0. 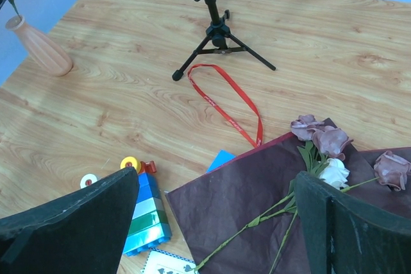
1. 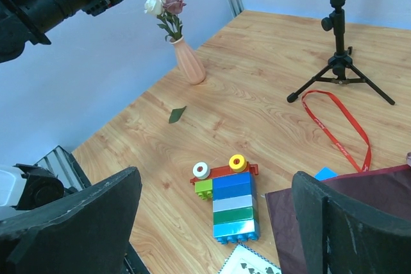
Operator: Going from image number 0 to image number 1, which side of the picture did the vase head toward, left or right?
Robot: right
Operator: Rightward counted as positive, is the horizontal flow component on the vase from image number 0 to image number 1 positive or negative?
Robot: positive
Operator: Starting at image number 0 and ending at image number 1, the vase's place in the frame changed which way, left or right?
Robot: right
